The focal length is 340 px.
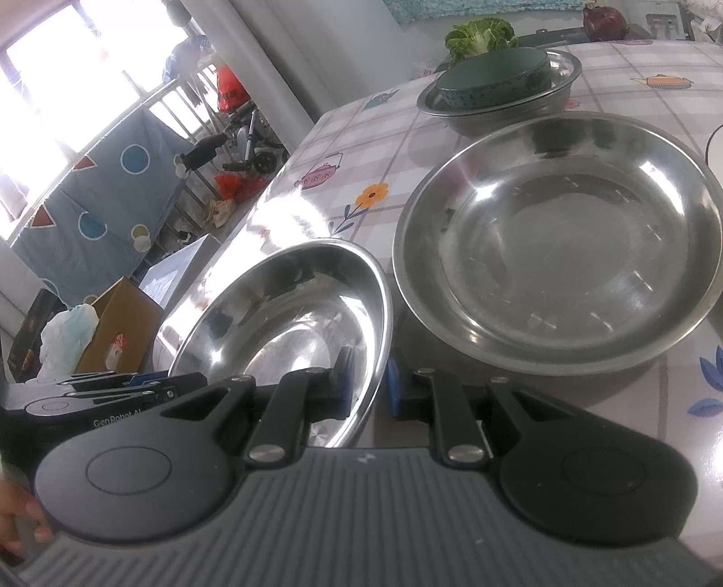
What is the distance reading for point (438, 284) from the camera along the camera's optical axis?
185mm

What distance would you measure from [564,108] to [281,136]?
1.616 metres

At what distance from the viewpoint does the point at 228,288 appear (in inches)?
9.39

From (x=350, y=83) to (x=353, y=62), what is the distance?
0.437ft

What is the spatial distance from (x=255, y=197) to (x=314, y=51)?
101.7 centimetres

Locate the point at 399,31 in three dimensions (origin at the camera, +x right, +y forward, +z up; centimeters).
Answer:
(21.0, 176.5, 158.8)

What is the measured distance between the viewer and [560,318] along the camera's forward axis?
148mm

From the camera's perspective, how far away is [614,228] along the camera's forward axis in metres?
0.158

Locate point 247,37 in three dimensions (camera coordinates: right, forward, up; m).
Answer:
(-0.585, 1.279, 1.175)

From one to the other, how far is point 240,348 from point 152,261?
7.577 feet

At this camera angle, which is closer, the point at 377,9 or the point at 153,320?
the point at 153,320

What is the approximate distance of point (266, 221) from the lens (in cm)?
41.6

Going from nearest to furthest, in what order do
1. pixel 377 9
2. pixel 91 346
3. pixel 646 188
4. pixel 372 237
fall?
pixel 646 188 < pixel 372 237 < pixel 91 346 < pixel 377 9

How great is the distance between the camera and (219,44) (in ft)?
4.129

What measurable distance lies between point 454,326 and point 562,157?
15.5cm

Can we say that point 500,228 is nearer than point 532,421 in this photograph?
No

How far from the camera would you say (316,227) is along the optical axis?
1.099 ft

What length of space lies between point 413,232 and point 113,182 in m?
2.385

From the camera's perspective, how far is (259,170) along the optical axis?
2.257 metres

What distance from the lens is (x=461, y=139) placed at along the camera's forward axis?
309 mm

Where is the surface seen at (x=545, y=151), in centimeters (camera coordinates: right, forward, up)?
(13.0, 21.0, 9.1)

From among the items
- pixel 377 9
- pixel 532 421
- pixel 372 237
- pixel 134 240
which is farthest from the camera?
pixel 134 240
